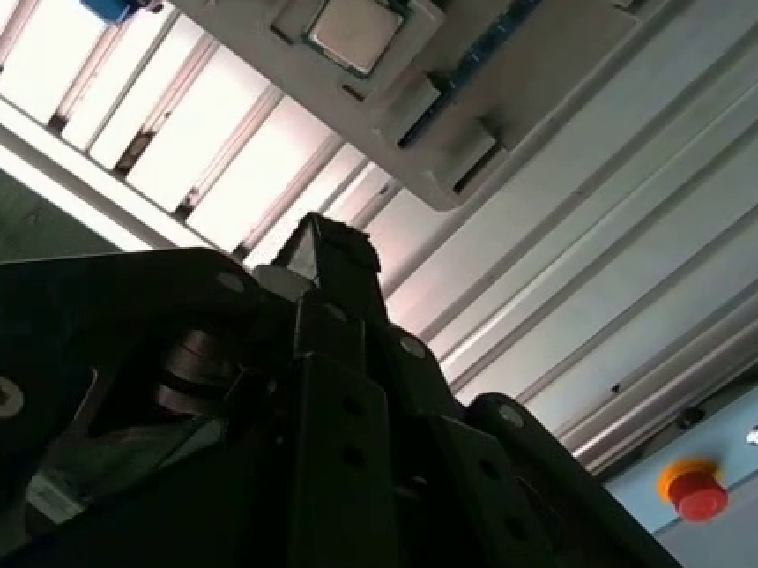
the red button est. width (millimeters): 28
lens-to-red button distance (millimeters): 402
